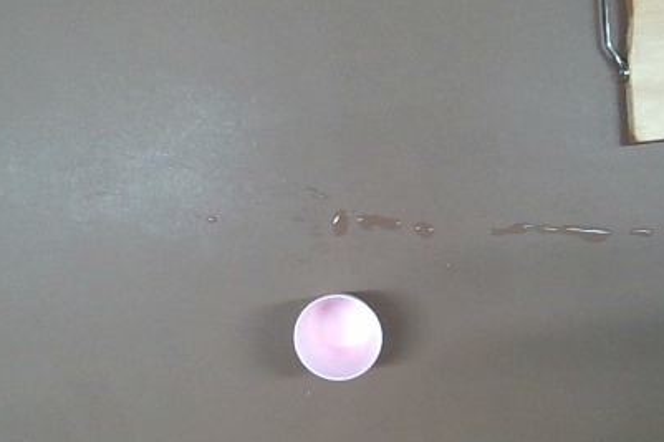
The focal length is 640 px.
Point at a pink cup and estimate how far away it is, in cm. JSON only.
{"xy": [336, 328], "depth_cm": 64.5}
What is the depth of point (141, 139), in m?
0.63
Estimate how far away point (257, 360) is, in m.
0.66
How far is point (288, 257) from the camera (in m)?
0.64
